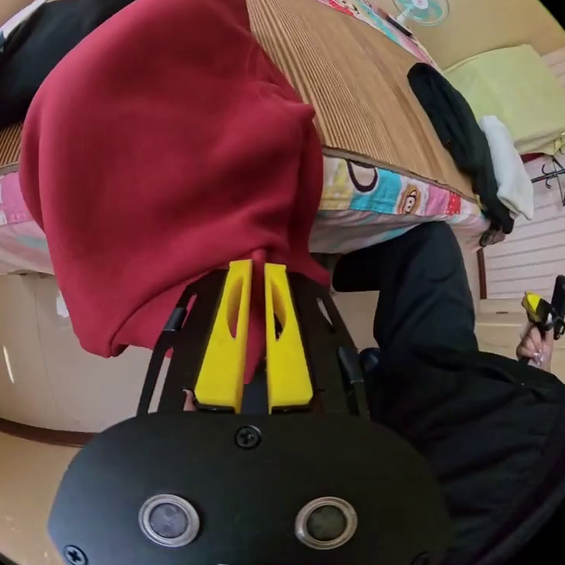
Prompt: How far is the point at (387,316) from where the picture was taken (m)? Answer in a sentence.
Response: By my estimate, the point at (387,316) is 0.475 m from the camera.

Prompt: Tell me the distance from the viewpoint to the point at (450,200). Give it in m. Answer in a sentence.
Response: The point at (450,200) has a depth from the camera of 0.426 m.

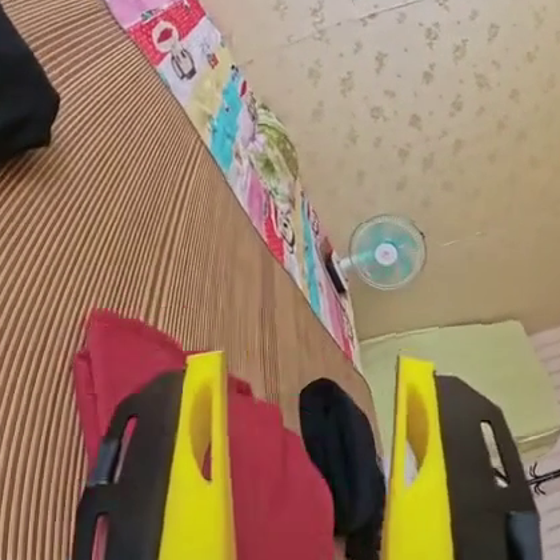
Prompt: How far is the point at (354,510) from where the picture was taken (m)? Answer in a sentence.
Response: By my estimate, the point at (354,510) is 0.711 m from the camera.

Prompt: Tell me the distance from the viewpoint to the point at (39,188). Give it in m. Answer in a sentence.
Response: The point at (39,188) has a depth from the camera of 0.366 m.

